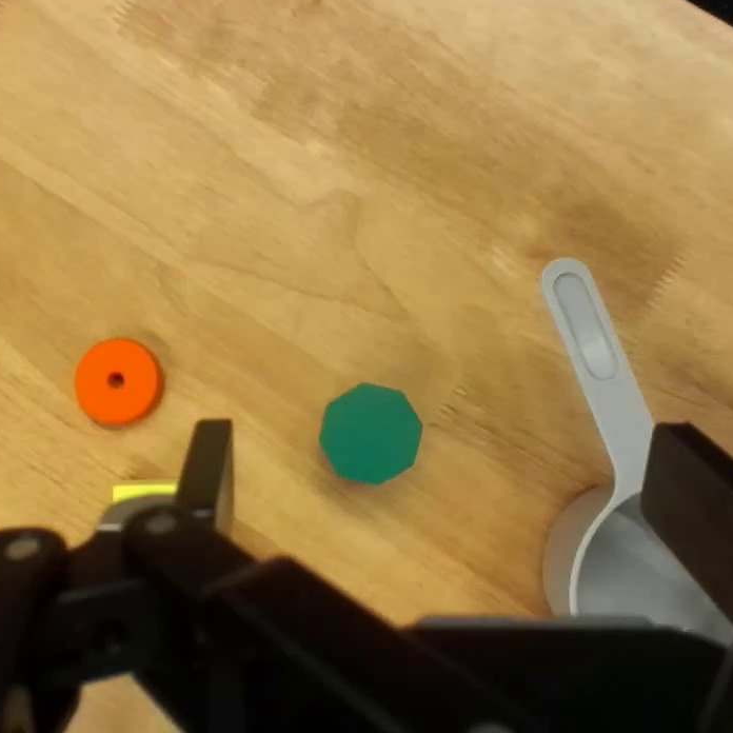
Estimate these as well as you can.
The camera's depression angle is 84°.
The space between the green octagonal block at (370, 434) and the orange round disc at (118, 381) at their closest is 72 millimetres.
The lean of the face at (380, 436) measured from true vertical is 83°.
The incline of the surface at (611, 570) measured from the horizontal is 0°.
